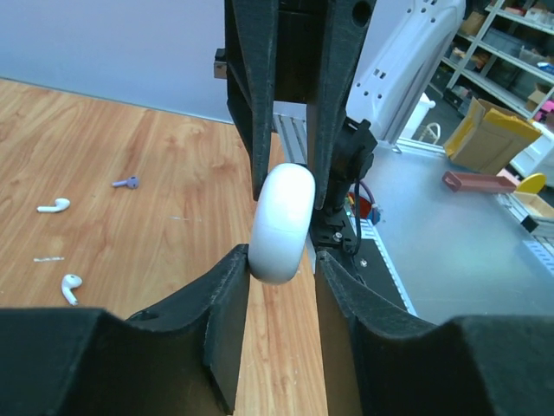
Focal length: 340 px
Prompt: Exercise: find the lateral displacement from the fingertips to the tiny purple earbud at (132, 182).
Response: 21 cm left

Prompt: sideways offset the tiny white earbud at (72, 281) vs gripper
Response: 20 cm left

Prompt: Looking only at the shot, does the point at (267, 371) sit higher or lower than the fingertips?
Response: lower

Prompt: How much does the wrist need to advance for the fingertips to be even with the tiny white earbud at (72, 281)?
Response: 7 cm

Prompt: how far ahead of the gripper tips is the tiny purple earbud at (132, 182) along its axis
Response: 23 cm

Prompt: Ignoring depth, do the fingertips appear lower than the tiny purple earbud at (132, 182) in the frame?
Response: yes

